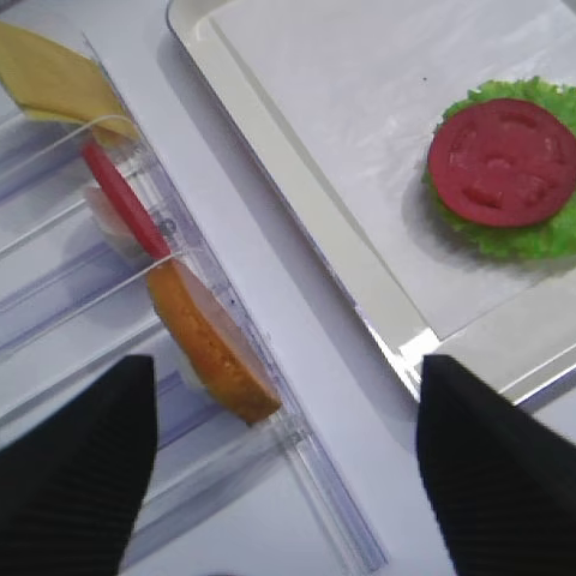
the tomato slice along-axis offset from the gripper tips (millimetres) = 231
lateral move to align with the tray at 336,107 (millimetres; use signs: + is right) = 37
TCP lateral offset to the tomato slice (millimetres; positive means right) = 126
